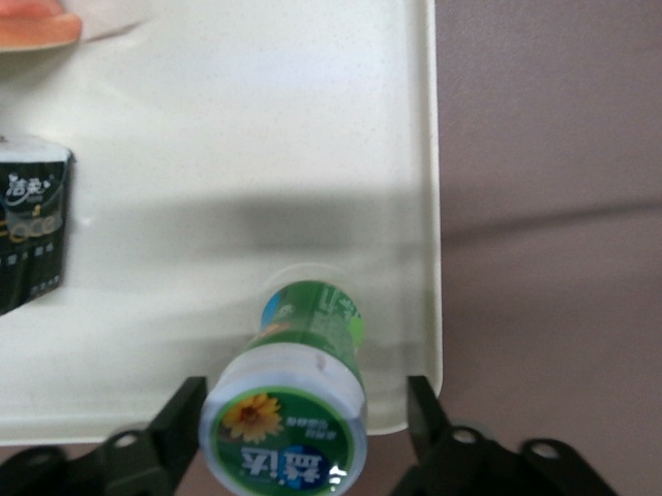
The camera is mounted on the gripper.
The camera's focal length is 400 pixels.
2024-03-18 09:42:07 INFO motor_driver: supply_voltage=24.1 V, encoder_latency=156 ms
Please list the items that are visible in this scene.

Tray, capped bottle, dark tissue packet, partly visible orange-pink object, black gripper jaws.

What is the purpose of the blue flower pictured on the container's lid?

The flower is yellow-orange, not blue; it appears to be decoration.

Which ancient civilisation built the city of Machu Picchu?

Machu Picchu was built by the Inca civilisation.

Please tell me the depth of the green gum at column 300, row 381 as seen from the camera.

Its depth is about 4.6 inches.

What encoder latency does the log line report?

The log line reports an encoder latency of 156 ms.

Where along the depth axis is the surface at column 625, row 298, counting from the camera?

Its depth is about 7.5 inches.

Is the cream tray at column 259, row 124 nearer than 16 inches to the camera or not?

Yes

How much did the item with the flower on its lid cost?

The photo does not show what that item cost.

